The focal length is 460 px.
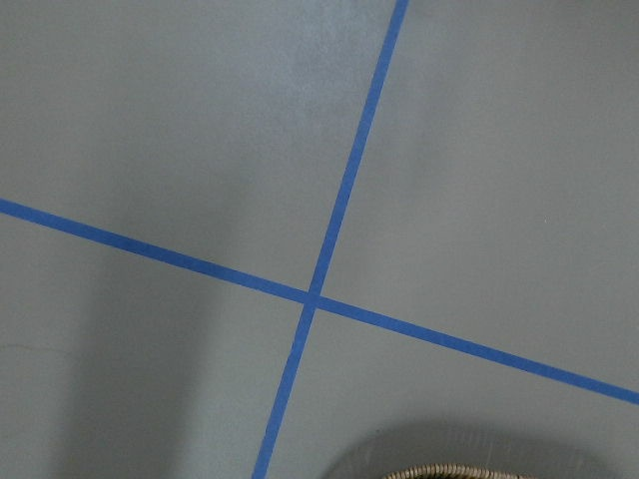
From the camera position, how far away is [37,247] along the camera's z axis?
0.34 meters

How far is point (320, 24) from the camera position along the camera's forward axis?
1.254 feet

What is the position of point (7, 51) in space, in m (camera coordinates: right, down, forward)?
(-0.238, -0.142, 0.348)

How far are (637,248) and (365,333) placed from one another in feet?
0.85

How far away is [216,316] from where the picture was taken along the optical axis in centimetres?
35.8

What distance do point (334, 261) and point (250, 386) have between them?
0.387ft

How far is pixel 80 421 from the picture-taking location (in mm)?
340

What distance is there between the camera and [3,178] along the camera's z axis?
1.125 ft

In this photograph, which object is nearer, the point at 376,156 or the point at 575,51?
the point at 376,156

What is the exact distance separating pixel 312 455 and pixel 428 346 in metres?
0.13

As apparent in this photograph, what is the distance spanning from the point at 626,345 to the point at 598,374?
0.04 m

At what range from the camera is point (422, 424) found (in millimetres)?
373

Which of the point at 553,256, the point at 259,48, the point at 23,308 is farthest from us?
the point at 553,256

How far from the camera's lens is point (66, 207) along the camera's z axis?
348 millimetres

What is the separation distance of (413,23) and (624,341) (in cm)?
33.2

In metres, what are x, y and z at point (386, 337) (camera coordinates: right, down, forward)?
(0.055, 0.081, 0.374)

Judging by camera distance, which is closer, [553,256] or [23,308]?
[23,308]

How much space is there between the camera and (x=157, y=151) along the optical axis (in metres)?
0.36

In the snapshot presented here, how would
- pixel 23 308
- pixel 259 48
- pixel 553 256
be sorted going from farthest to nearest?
pixel 553 256, pixel 259 48, pixel 23 308

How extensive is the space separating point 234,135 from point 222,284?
119 millimetres

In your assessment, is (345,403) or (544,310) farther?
(544,310)

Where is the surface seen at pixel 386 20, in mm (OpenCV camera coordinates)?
(57, -184, 390)

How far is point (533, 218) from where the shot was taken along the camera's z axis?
398 mm
